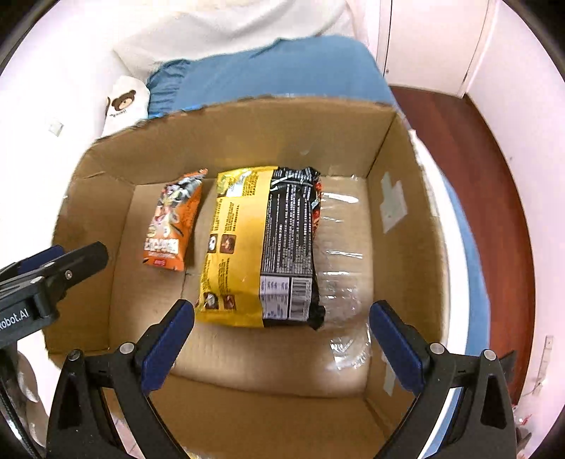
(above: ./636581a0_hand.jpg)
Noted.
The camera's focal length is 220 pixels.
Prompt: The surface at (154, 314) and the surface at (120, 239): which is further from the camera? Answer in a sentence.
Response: In terms of distance to the camera, between the surface at (154, 314) and the surface at (120, 239) the larger belongs to the surface at (120, 239).

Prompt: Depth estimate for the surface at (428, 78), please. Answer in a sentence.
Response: The estimated depth of the surface at (428, 78) from the camera is 1055 mm.

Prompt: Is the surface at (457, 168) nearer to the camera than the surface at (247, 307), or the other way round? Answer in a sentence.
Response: Checking the surface at (247, 307) against the surface at (457, 168), the one with less depth is the surface at (247, 307).

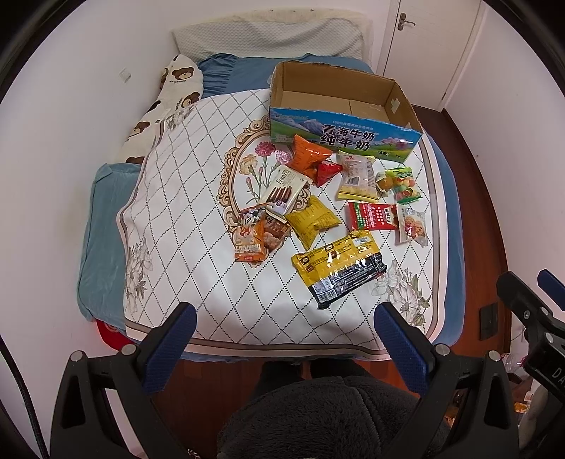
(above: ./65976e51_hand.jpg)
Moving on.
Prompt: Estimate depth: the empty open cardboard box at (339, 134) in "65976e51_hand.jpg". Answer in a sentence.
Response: The empty open cardboard box at (339, 134) in "65976e51_hand.jpg" has a depth from the camera of 634 mm.

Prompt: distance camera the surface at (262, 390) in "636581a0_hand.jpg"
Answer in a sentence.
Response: Along the camera's viewing axis, the surface at (262, 390) in "636581a0_hand.jpg" is 189 mm out.

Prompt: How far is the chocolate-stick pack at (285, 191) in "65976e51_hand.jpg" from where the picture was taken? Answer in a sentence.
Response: From the lens, the chocolate-stick pack at (285, 191) in "65976e51_hand.jpg" is about 682 mm away.

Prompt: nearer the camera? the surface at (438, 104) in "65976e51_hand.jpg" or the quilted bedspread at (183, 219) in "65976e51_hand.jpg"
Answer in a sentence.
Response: Depth-wise, of the surface at (438, 104) in "65976e51_hand.jpg" and the quilted bedspread at (183, 219) in "65976e51_hand.jpg", the nearer is the quilted bedspread at (183, 219) in "65976e51_hand.jpg".

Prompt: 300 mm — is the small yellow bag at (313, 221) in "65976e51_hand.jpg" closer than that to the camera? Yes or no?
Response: no

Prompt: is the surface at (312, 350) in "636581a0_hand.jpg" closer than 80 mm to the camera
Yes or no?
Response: no

